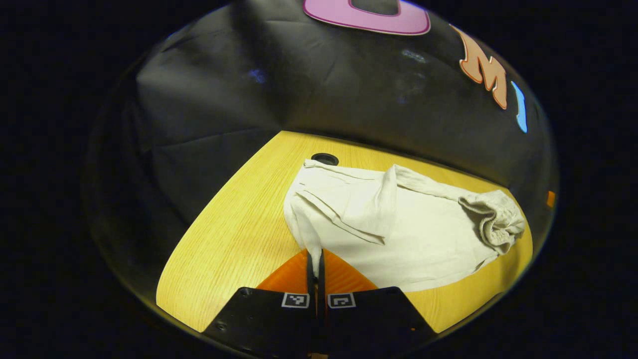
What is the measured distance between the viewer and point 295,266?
106mm

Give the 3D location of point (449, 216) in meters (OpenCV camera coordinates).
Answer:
(0.228, 0.067, 0.201)

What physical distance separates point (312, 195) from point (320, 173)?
0.065m

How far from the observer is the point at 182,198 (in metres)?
0.338

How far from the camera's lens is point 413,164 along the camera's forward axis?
0.356m

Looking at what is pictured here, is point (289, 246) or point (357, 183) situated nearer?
point (289, 246)

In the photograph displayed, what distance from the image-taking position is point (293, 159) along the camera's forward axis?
30.9 cm

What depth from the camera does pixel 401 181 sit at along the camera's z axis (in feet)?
0.855

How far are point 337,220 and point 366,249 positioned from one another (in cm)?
5.4

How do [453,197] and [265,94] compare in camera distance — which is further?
[265,94]

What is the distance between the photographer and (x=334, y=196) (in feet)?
0.722

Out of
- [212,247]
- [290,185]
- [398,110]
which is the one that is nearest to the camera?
[212,247]

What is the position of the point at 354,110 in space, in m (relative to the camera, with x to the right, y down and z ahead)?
(0.083, -0.191, 0.330)

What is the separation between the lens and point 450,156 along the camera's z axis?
0.349 metres

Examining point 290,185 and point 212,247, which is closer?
point 212,247

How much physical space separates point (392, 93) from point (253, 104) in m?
0.327

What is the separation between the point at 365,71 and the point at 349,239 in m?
0.358

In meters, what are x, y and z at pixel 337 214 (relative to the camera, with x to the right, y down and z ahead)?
(0.024, 0.045, 0.195)

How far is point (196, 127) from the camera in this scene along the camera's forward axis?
292mm

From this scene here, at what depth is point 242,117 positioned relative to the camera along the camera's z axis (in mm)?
338

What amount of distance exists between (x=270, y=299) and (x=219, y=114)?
1.387 ft

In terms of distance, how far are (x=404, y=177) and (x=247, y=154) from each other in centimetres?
39.4

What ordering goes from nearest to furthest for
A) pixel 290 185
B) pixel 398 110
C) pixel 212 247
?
pixel 212 247 → pixel 290 185 → pixel 398 110
